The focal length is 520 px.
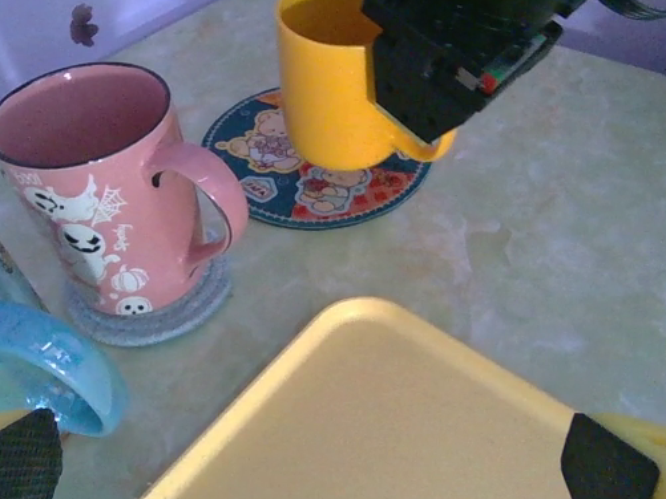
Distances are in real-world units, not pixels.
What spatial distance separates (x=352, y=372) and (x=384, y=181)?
0.518ft

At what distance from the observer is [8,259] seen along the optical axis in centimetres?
20.9

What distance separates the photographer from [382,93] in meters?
0.272

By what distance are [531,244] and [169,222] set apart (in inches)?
9.03

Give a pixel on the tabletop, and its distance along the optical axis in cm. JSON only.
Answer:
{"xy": [569, 230], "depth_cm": 35.6}

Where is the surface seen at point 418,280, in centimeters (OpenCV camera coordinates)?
(5.3, 1.9, 32.9)

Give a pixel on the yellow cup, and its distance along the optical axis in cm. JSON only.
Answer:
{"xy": [330, 76], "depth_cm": 27.4}

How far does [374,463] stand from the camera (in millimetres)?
251

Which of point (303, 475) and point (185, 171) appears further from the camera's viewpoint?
point (303, 475)

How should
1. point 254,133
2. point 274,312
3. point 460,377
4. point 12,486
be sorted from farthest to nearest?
point 254,133
point 274,312
point 460,377
point 12,486

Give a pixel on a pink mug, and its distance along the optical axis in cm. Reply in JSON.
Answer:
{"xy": [99, 191], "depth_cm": 22.5}

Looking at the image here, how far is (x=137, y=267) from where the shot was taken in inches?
10.52

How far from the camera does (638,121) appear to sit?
17.13 inches

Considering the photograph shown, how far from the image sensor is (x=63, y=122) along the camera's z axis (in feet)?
0.880

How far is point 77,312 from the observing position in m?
0.307

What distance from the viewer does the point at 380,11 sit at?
21.5 centimetres

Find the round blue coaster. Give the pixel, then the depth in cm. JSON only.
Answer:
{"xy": [335, 197], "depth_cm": 37.6}

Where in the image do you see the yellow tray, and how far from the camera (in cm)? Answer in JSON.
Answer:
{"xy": [383, 430], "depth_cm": 26.2}

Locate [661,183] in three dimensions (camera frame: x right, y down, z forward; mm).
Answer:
(236, -47, 385)

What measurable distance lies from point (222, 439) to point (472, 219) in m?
0.217

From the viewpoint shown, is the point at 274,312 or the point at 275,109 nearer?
the point at 274,312

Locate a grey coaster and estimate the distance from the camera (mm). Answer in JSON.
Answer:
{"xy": [165, 319], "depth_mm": 301}

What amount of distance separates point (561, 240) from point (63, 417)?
30.9 cm
